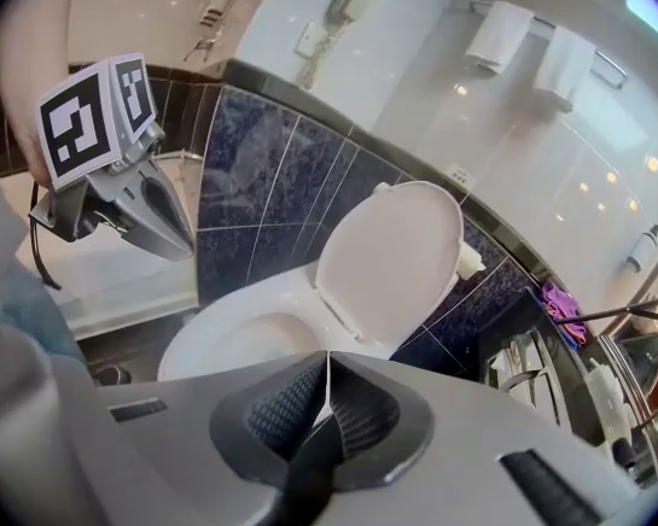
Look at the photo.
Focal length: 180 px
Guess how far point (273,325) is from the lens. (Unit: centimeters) It's about 52.4 cm away.
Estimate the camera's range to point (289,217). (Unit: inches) Around 29.4 in.
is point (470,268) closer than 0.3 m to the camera Nope
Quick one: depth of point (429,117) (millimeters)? Roughly 497 mm from the viewpoint.
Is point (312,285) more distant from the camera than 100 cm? Nope
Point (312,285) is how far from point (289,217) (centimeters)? I'd say 32.7 cm.
